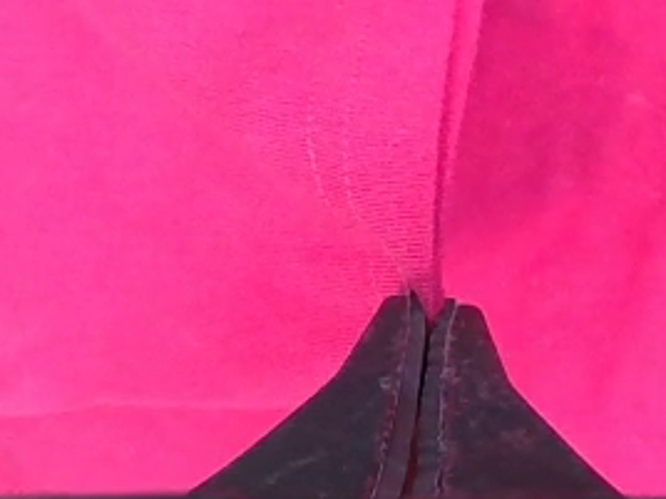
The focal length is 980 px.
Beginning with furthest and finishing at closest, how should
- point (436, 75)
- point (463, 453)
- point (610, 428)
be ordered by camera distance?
point (610, 428), point (436, 75), point (463, 453)

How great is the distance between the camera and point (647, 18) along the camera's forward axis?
213mm

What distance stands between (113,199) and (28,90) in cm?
3.4

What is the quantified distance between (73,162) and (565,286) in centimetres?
12.5

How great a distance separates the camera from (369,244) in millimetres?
227

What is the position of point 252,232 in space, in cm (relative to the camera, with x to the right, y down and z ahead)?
(-1.9, -0.4, 24.0)

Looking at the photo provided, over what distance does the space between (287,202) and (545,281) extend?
6.5 centimetres

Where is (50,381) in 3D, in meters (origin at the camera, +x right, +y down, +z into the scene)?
(-0.070, 0.033, 0.259)

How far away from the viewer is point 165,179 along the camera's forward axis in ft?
0.804

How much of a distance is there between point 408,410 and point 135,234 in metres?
0.161

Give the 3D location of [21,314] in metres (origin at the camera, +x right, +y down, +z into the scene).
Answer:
(-0.077, 0.016, 0.257)

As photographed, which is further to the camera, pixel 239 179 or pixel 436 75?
pixel 239 179

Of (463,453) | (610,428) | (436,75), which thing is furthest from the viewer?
(610,428)

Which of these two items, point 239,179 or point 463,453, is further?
point 239,179

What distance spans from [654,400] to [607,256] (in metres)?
0.038

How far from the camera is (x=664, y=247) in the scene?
224 mm

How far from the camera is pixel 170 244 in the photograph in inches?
9.72

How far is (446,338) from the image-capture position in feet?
0.403

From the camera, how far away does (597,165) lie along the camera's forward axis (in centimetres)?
22.3

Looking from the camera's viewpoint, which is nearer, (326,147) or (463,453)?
(463,453)

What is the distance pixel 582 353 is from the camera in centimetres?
23.3

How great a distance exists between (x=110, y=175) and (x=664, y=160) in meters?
0.135

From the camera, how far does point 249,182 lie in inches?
9.34
